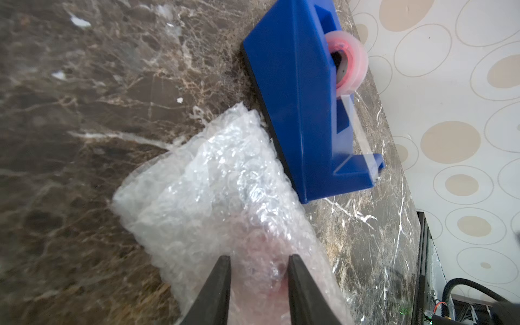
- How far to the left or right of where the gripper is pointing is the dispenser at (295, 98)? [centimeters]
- right: 3.0 cm
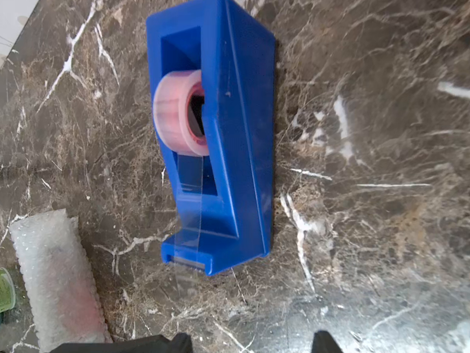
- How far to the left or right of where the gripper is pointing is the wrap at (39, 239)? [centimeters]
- left: 24.8 cm
